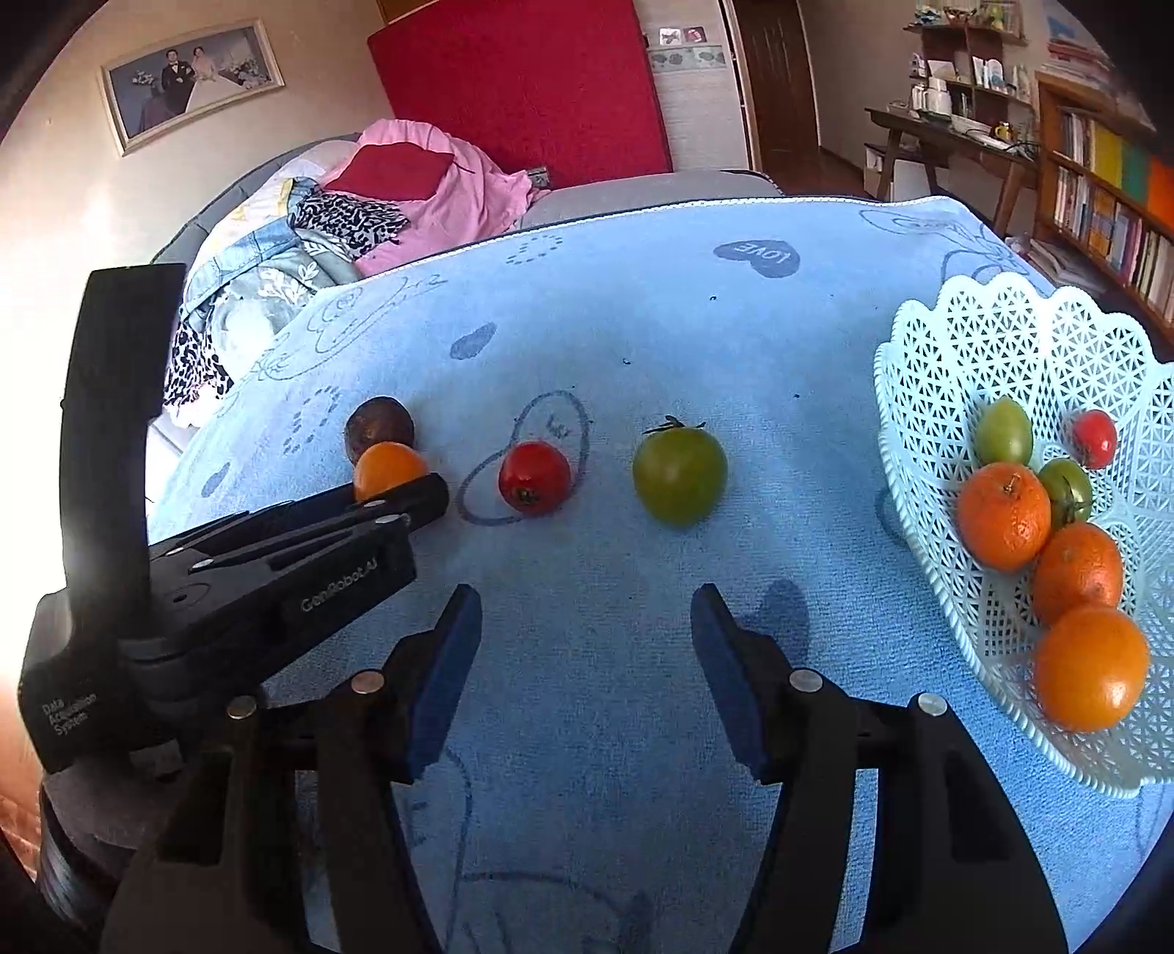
- Would choosing the green fruit at pixel (679,465) be an error if the request was for whichever of the green fruit at pixel (679,465) and the dark brown fruit at pixel (381,419) is further right in the image?
- no
- Starting at the middle of the photo, does the path to the dark brown fruit at pixel (381,419) head towards or away from the left border?
- towards
- Where, left or right, would the white lattice basket at pixel (923,369) be in a top-bottom flipped copy of the picture?
- right
- Is it true that the dark brown fruit at pixel (381,419) is closer to the camera than the green fruit at pixel (679,465)?
- no
- If a point cloud filter discards everything nearer than a cutoff distance, which of the green fruit at pixel (679,465) or the dark brown fruit at pixel (381,419) could survive while the other is cut?
- the dark brown fruit
